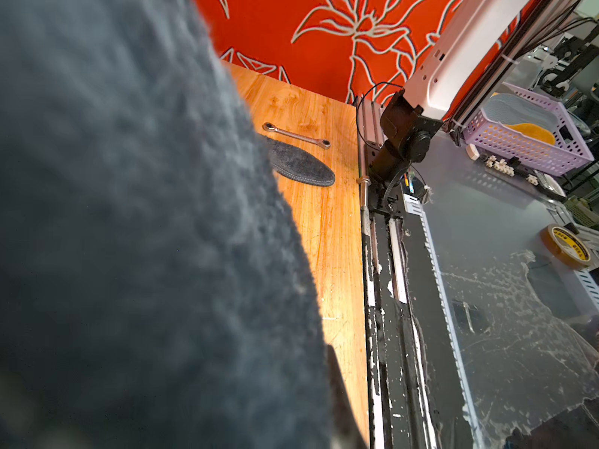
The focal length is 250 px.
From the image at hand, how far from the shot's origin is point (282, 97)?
1.918 feet

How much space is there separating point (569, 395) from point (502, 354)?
9.3cm

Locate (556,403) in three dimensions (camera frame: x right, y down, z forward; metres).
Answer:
(0.330, 0.215, 0.328)

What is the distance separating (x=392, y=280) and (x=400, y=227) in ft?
0.346

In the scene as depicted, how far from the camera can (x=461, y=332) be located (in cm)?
35.0

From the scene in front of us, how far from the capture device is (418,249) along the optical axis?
41.9cm

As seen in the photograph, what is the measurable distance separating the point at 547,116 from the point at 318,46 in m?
0.703

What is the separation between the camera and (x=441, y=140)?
26.54 inches

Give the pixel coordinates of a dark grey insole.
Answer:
(92, 233)

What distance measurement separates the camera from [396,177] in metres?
0.459

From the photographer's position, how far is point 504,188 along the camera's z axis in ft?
2.020

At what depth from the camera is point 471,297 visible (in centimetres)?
39.1

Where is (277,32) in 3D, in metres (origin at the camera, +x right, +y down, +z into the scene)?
(-0.053, -0.447, 0.613)

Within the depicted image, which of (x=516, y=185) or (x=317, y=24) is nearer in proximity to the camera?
(x=317, y=24)

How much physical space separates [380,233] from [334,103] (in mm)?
374

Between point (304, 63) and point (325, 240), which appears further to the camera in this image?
point (304, 63)

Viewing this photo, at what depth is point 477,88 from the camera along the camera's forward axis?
619 millimetres
